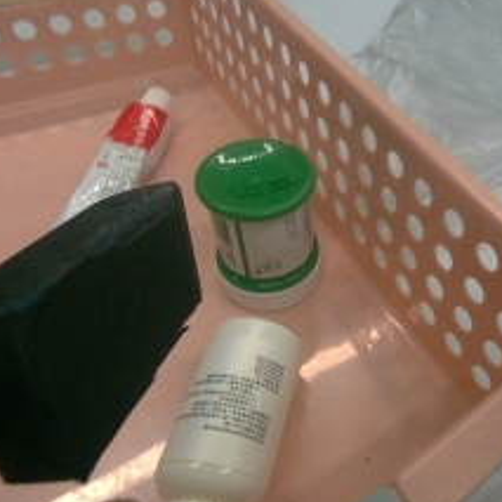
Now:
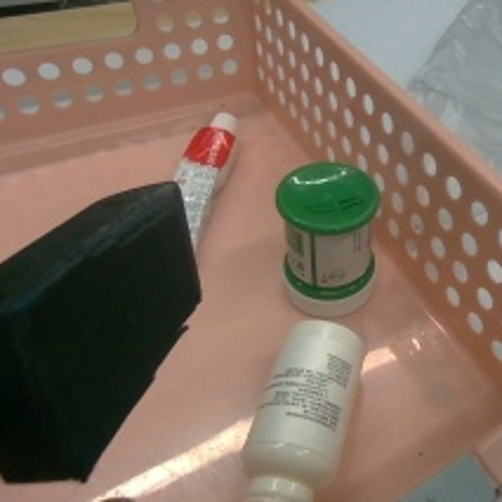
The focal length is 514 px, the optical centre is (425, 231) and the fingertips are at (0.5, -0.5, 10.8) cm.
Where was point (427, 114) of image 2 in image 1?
[370, 84]
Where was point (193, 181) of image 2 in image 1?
[117, 164]
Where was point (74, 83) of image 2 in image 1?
out of view
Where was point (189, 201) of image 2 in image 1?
[111, 186]
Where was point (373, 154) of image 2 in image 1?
[313, 129]
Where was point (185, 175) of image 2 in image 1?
[107, 157]
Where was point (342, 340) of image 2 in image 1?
[275, 339]
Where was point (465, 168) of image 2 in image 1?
[407, 143]
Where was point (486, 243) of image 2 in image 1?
[433, 227]
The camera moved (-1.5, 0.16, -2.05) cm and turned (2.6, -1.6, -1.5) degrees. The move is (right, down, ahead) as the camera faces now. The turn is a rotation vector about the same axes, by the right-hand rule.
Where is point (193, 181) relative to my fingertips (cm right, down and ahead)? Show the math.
Match in image 1: (117, 164)
Lens distortion: small
With the camera's turn undone = (117, 164) rotated by (-2.6, 1.6, 1.5) degrees = (139, 181)
Shift in x = 139 − 193 = -54 px
Pixels from centre = 139 − 425 = -286 px
Depth = (focal length × move right − pixels from centre × move ahead) / shift = (514 × (-1.5) − (-286) × (-2.05)) / (-54) = (-771 − 586.3) / (-54) = -1357.3 / (-54) = 25.1 cm
Right of the camera = (x − centre x) × depth / focal length = (193 − 425) × 25.1 / 514 = -11.3 cm
Down from the camera = (y − centre y) × depth / focal length = (181 − 231) × 25.1 / 514 = -2.4 cm
From the fingertips = (right, down, depth) − fingertips = (-11.3, -2.4, 25.1) − (0.5, -0.5, 10.8) = (-11.8, -1.9, 14.3) cm
Would the fingertips close on that exact spot? no
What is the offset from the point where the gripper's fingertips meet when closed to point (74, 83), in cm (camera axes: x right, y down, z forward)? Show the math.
Match in image 1: out of view, so can't triangulate
Depth by eye ≈ 26.8 cm
Right of the camera ≈ -18.5 cm
Down from the camera ≈ -7.8 cm
From the fingertips = (right, down, depth) − fingertips = (-18.5, -7.8, 26.8) − (0.5, -0.5, 10.8) = (-19.0, -7.3, 16.0) cm
Would the fingertips close on that exact spot? no
